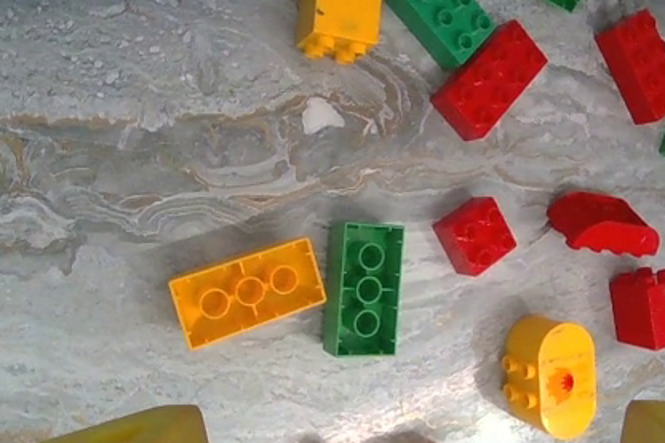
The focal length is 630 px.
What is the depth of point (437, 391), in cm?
34.1
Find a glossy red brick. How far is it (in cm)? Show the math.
Pixel: (475, 234)
Edge pixels: (459, 206), (491, 265)
Size in the image = √((491 - 459)² + (265 - 206)²) = 67 px
Physical size ≈ 3.5 cm
Distance from the camera = focal length × physical size / size in the image = 630 × 3.5 / 67 = 32.9 cm
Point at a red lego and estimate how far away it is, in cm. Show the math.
Pixel: (481, 90)
Edge pixels: (451, 124), (531, 42)
Size in the image = √((531 - 451)² + (124 - 42)²) = 115 px
Physical size ≈ 6.5 cm
Distance from the camera = focal length × physical size / size in the image = 630 × 6.5 / 115 = 35.6 cm
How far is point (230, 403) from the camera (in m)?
0.295
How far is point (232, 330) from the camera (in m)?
0.274
